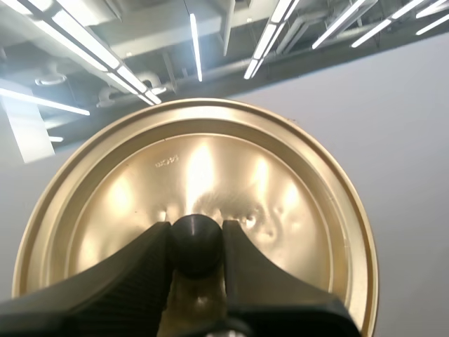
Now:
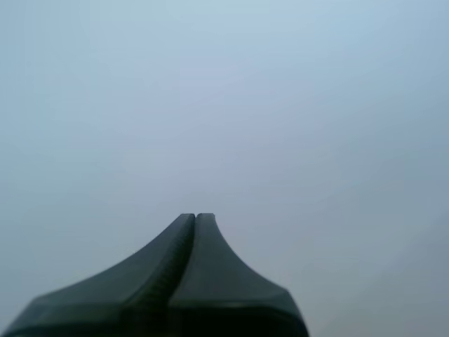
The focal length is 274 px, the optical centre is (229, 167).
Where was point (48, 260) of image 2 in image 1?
out of view
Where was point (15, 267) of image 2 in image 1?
out of view
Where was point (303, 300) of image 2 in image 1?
out of view
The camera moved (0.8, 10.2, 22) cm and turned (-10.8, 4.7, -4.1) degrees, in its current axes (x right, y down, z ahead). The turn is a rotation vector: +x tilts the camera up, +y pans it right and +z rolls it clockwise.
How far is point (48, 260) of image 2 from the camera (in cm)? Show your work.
Same point in image 1: out of view, so can't triangulate
Depth by eye ~ 31.7 cm
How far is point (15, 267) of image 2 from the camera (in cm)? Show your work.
Same point in image 1: out of view, so can't triangulate
Depth by eye ~ 31.6 cm
